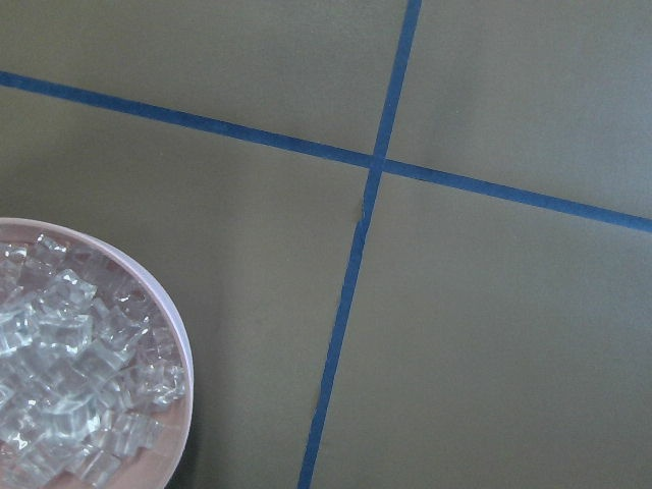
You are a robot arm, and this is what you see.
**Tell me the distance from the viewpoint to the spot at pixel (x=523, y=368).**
Depth: 380 mm.

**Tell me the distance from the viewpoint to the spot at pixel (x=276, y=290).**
Depth: 363 mm.

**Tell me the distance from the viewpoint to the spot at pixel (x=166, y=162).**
Depth: 350 mm.

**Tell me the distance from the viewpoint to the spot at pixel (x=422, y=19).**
Depth: 351 mm.

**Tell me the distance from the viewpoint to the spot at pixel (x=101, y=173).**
Depth: 348 mm.

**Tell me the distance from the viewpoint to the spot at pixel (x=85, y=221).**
Depth: 350 mm.

